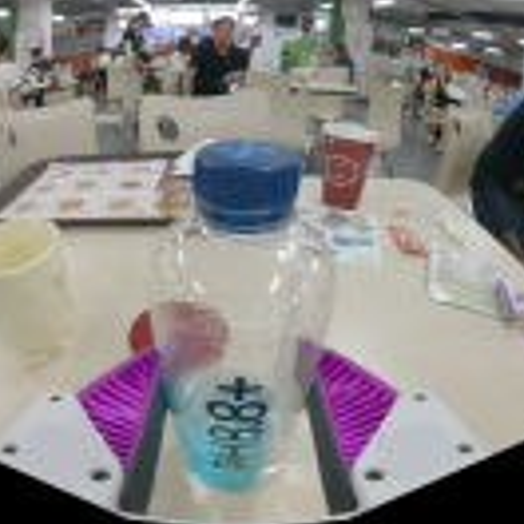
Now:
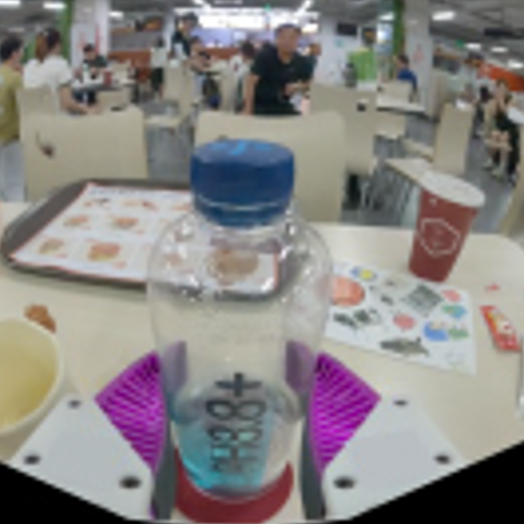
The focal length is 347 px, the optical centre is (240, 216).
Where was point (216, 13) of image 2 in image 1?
[156, 11]
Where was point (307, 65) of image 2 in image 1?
[244, 56]
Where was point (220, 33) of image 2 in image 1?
[161, 31]
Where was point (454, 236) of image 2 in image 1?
[353, 167]
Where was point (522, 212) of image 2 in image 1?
[454, 174]
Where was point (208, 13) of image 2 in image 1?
[148, 12]
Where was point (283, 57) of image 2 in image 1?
[220, 49]
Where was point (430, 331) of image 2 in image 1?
[339, 240]
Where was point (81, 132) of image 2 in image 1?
[40, 124]
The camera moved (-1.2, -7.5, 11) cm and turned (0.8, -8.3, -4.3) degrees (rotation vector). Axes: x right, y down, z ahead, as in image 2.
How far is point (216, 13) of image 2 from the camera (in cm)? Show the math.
Match in image 1: (156, 11)
Lens distortion: too large to triangulate
Depth ≈ 644.4 cm
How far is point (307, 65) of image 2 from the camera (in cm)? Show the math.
Match in image 1: (244, 56)
Lens distortion: too large to triangulate
Depth ≈ 243.0 cm
